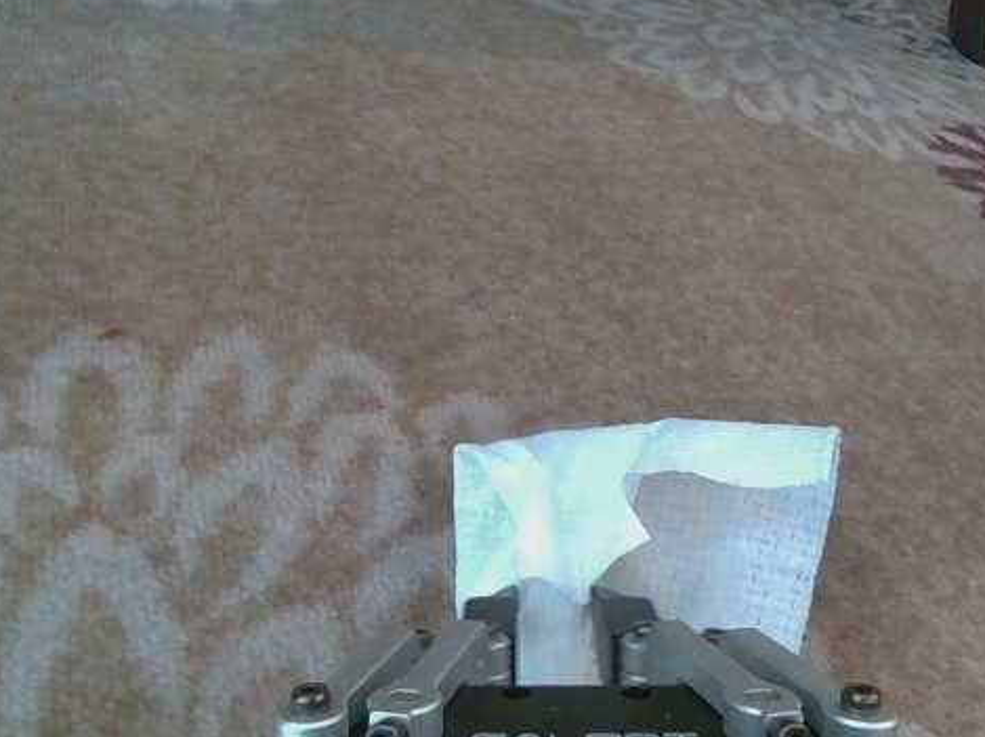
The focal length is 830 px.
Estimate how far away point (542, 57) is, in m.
0.537
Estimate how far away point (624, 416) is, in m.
0.319
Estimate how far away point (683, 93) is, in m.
0.548
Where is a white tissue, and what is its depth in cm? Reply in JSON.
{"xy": [727, 544], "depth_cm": 23.6}
